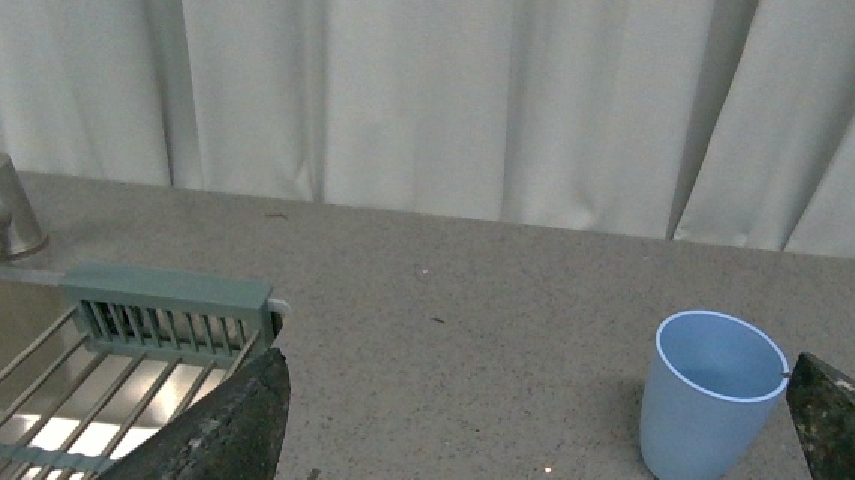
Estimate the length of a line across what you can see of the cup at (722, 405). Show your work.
Physical size ~ 7.3 cm
Edge pixels: (644, 389), (767, 415)
Apparent size = sqrt((767 - 644)**2 + (415 - 389)**2) = 126 px
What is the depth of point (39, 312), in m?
0.55
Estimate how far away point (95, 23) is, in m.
0.60
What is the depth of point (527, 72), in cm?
59.4
